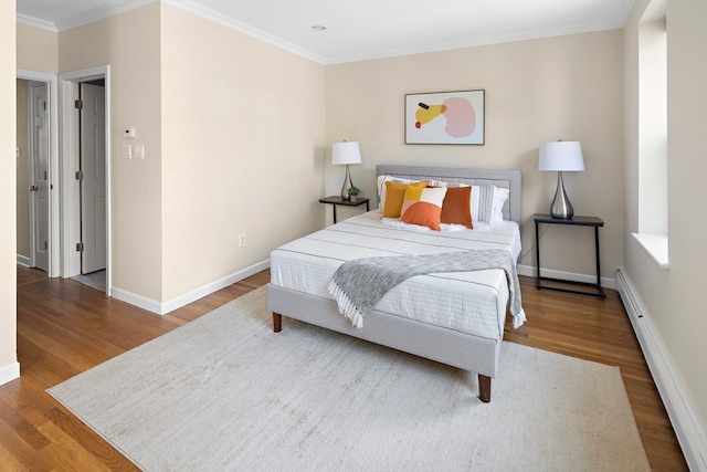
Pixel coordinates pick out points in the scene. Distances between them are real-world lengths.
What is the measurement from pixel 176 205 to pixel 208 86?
1076mm

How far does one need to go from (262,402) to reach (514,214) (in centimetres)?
307

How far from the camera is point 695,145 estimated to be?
1649mm

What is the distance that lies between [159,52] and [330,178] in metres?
2.64

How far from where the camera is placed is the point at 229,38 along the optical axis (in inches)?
140

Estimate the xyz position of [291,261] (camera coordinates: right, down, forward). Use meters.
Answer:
(-0.43, 0.17, 2.68)

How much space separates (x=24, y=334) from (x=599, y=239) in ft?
16.0

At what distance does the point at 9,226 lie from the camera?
218 cm

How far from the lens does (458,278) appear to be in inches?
85.5

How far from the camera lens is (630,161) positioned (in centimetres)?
325

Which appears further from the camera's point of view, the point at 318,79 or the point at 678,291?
the point at 318,79

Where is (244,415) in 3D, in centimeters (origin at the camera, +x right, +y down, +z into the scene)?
(-55, 90, 196)

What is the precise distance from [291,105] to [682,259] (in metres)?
3.84

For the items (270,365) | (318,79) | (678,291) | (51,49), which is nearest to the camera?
(678,291)

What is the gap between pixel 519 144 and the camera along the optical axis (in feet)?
13.1

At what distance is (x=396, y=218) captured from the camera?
3746 millimetres

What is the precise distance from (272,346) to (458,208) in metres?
2.01

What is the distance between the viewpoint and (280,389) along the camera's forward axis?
217 cm

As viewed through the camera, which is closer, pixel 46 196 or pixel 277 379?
pixel 277 379

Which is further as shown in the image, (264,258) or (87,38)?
(264,258)

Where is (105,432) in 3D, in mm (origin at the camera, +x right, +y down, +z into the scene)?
(-1163, 922, 1825)

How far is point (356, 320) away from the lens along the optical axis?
234cm

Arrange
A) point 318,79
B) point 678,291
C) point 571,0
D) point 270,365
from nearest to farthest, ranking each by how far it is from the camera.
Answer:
point 678,291 → point 270,365 → point 571,0 → point 318,79
